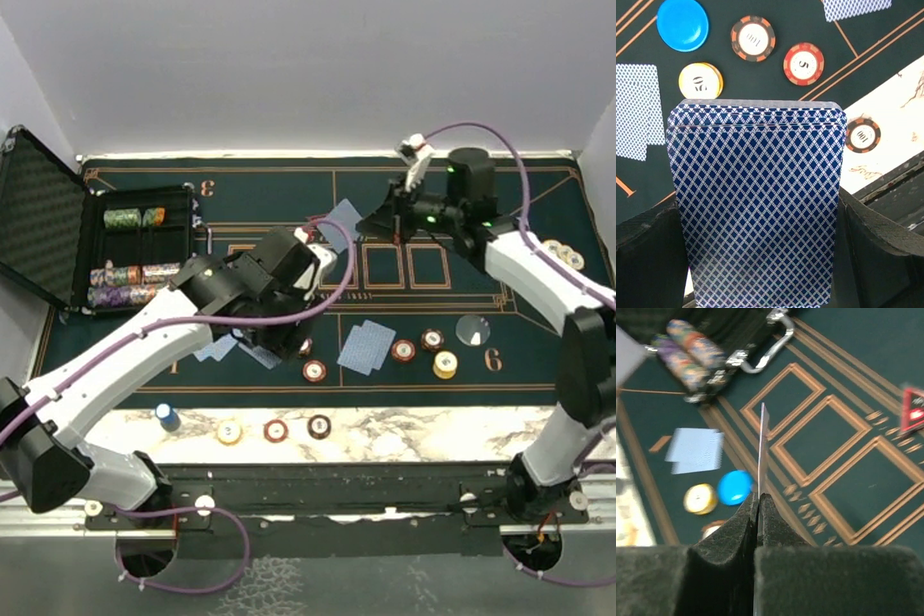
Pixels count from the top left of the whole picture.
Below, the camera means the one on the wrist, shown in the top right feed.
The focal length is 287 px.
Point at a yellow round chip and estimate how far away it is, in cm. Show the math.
Pixel: (700, 80)
Edge pixels: (679, 80), (723, 80)
Apparent span = 723 - 679 = 44 px
Actual span ≈ 4.4 cm
Distance = focal length * actual span / apparent span = 287 * 4.4 / 44 = 28.7 cm
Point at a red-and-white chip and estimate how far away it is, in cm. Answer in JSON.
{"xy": [802, 63], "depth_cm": 28.3}
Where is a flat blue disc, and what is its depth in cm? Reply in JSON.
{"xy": [682, 22], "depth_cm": 27.3}
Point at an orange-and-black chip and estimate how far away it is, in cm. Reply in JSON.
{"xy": [753, 38], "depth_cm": 26.2}
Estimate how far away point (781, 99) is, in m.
0.306
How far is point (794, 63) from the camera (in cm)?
28.3
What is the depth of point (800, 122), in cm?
9.9
